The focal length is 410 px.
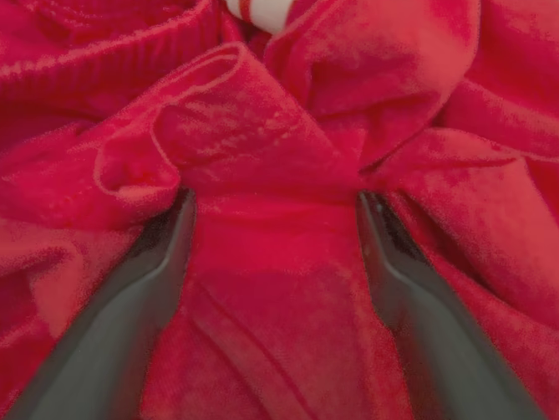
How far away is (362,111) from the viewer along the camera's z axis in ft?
0.336

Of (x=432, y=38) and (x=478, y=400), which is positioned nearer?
(x=478, y=400)

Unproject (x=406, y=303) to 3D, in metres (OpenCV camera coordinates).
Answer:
(0.025, 0.018, 0.082)

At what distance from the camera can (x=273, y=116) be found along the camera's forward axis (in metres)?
0.089

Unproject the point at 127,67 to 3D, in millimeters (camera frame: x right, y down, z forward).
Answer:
(-38, -35, 98)

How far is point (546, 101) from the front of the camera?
114mm

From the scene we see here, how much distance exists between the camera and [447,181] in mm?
97

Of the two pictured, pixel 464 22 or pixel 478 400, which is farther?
pixel 464 22

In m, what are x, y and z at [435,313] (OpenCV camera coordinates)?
(0.028, 0.019, 0.077)

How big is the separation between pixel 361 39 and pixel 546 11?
70 millimetres

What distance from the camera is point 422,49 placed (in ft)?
0.298

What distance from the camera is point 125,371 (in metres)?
0.069

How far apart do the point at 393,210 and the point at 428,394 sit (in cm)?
4.2

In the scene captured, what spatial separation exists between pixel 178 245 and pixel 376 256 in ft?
0.141

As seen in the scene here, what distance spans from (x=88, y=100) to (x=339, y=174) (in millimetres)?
67

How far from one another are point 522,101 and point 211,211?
9.2 cm

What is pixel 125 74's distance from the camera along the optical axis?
0.100 meters

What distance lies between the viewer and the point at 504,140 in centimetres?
11.1

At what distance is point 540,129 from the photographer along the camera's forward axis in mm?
108
